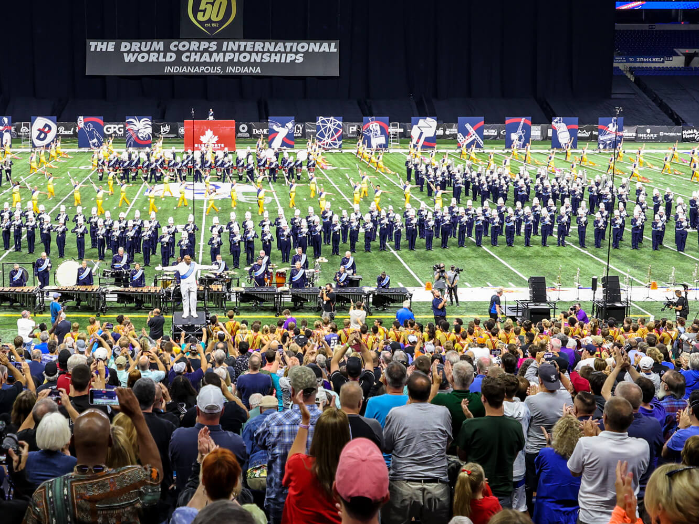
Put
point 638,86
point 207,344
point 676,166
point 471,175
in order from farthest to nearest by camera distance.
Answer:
1. point 638,86
2. point 676,166
3. point 471,175
4. point 207,344

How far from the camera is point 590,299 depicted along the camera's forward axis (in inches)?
779

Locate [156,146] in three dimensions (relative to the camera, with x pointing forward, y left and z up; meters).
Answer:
(37.82, 7.70, 4.62)

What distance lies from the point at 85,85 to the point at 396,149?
17468mm

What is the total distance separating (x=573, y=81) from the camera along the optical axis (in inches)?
2142

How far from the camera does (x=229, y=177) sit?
104 feet

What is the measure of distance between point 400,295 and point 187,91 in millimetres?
36275

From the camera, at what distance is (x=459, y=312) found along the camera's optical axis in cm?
1837

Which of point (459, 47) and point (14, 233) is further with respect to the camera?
point (459, 47)

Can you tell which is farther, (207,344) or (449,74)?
(449,74)

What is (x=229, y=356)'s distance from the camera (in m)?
10.7

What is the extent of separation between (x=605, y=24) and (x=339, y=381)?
162 feet

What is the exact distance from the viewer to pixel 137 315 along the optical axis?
57.5 feet

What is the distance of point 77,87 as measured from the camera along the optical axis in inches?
1977

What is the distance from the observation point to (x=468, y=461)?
5807 mm

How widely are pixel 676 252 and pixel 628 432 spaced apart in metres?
19.2

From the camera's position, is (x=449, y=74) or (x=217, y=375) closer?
(x=217, y=375)

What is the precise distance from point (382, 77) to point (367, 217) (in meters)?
30.8

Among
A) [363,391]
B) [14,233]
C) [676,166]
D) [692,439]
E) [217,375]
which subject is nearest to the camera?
[692,439]

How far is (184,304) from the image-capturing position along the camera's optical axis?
54.8ft

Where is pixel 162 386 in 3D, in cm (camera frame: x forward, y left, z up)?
(721, 141, -93)

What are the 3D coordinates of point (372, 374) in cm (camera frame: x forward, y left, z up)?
(900, -17, -100)

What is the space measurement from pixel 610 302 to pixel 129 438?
1394 centimetres
